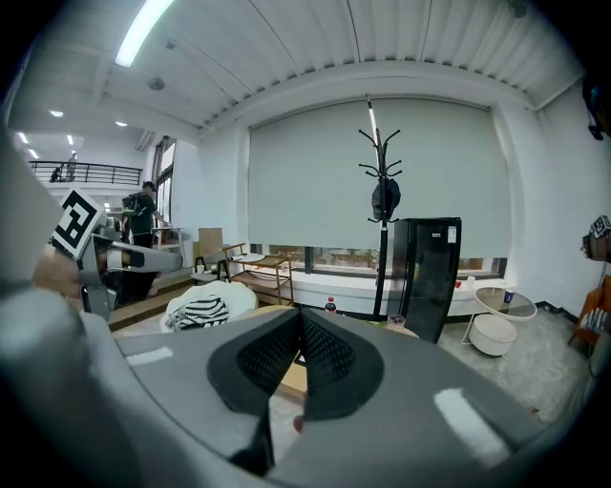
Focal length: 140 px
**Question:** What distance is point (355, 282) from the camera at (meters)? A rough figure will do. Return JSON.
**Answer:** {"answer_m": 1.4}

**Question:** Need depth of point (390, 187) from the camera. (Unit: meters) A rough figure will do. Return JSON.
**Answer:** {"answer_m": 0.8}

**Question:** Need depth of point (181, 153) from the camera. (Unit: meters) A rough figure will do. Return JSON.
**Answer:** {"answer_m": 2.3}

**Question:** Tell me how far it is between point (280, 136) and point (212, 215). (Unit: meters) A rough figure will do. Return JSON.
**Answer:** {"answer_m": 1.5}

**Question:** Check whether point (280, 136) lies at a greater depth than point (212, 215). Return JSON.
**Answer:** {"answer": false}

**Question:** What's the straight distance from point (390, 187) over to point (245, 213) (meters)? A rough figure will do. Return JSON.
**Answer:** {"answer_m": 1.7}

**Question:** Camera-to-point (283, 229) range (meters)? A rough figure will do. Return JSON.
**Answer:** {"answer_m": 1.7}

